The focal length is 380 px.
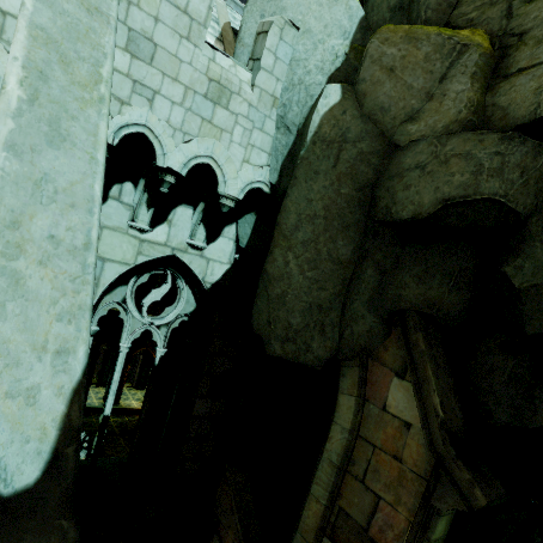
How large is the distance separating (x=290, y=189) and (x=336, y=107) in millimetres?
1524

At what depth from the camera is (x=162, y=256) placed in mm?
7743

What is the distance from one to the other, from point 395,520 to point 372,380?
7.22ft

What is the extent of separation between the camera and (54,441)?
2.37 metres

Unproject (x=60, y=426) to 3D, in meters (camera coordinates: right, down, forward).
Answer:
(-1.43, 1.05, 2.43)

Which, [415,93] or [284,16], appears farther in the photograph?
[284,16]

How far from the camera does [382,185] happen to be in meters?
6.50

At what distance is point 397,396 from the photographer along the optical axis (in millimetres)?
6213

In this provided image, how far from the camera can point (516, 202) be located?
17.4ft

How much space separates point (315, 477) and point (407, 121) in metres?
6.50

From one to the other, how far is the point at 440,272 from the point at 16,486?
5944 millimetres

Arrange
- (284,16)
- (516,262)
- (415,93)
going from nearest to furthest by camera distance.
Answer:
(516,262) < (415,93) < (284,16)

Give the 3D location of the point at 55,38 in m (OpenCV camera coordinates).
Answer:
(-2.09, -2.21, 3.90)

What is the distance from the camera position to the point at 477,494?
4874 millimetres

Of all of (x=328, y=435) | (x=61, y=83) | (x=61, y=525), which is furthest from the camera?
(x=328, y=435)

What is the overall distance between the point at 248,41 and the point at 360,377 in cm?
684

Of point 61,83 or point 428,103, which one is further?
point 428,103

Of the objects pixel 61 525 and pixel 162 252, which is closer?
pixel 61 525

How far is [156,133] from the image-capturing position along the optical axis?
647 cm

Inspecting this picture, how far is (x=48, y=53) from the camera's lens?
3.77 metres

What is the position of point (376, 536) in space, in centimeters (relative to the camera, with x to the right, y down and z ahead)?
(170, 431, 582)

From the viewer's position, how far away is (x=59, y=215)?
3.11 meters

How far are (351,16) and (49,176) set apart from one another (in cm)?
663
